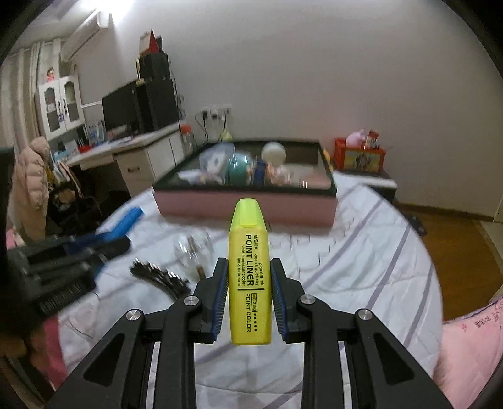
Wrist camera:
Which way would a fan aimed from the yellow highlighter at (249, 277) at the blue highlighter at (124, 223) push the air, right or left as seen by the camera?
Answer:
left
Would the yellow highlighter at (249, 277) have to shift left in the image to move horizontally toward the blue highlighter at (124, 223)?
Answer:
yes
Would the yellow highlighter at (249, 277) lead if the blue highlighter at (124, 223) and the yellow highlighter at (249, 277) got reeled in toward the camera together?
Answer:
yes
